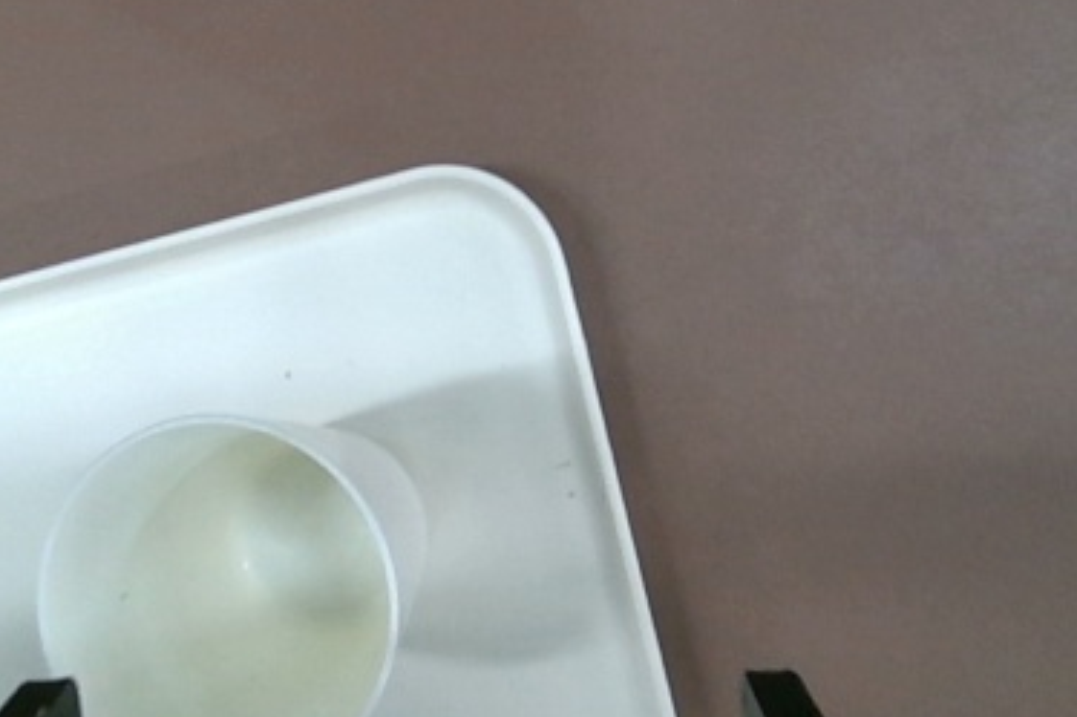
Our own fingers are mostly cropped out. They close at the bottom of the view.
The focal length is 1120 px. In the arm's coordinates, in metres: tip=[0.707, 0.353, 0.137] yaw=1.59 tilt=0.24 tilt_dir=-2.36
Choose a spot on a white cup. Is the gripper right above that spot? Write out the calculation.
White cup: pixel (231, 562)
Going straight down, the gripper lands at: (525, 535)
Gap right in the image: about -0.082 m
Gap up in the image: about -0.008 m
Image right, in the arm's axes = (cos(yaw), sin(yaw)) = (cos(1.59), sin(1.59)) = (-0.019, 1.000)
Image up, in the arm's axes = (-sin(yaw), cos(yaw)) = (-1.000, -0.019)
Move = gap right * image right + gap up * image up = -0.082 * (-0.019, 1.000) + (-0.008) * (-1.000, -0.019) = (0.010, -0.082) m
Goal = tip + move = (0.707, 0.353) + (0.010, -0.082) = (0.717, 0.271) m
Distance to move = sqrt(0.010^2 + (-0.082)^2) = 0.083 m
Lined up (within 0.02 m)? 0.083 >= 0.02, so no
